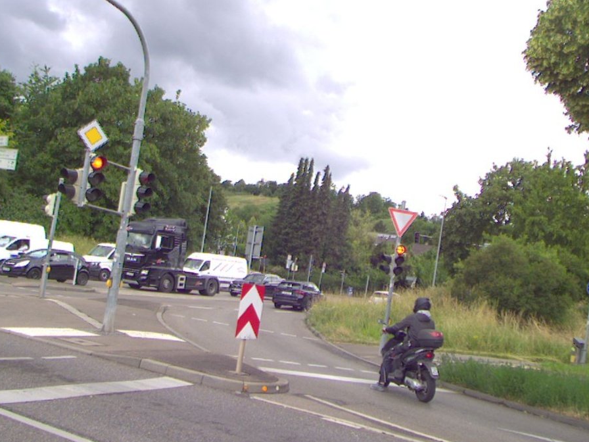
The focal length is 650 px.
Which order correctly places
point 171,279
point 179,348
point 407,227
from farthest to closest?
point 171,279 → point 407,227 → point 179,348

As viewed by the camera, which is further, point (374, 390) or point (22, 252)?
point (22, 252)

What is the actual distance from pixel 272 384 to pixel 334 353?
8.99m

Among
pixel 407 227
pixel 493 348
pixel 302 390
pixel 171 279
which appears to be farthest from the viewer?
pixel 171 279

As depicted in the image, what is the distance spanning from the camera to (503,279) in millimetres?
26077

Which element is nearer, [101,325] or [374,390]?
[374,390]

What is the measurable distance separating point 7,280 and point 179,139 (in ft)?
127

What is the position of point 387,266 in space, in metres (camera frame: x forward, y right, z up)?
(79.69, 11.48, -5.41)

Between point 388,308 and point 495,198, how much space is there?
21.7 m

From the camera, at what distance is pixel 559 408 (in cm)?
1140

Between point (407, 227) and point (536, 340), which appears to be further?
point (536, 340)

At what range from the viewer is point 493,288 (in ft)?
85.4

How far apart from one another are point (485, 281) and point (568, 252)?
26.8 feet

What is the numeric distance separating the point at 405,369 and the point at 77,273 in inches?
739

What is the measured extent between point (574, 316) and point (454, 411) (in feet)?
68.9

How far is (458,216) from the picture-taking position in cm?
4444

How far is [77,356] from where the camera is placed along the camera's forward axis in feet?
30.7

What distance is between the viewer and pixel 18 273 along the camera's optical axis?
27.1m

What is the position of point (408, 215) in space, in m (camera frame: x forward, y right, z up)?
(17.99, 3.14, 0.13)

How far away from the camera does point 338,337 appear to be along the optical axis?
68.2 feet

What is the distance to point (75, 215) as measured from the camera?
54.4 m

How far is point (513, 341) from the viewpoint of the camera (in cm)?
2291

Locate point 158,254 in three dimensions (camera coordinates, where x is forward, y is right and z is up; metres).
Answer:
(32.33, -6.83, -1.66)
